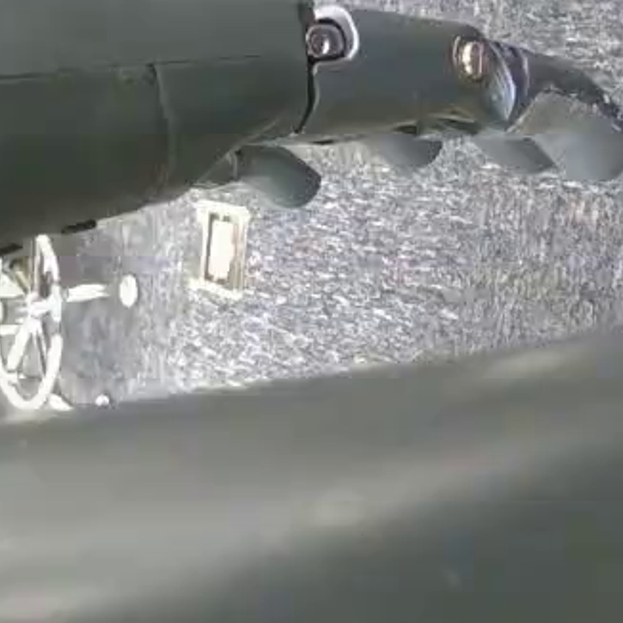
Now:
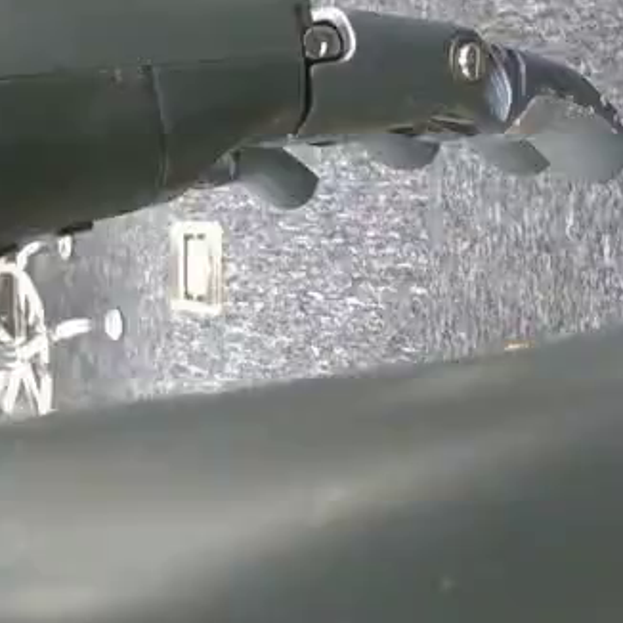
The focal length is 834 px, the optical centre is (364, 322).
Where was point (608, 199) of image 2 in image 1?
out of view
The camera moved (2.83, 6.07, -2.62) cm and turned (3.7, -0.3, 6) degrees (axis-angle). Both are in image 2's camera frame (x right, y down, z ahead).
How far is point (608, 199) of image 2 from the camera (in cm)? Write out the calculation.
In image 1: out of view, so can't triangulate
Estimated depth ≈ 59.3 cm
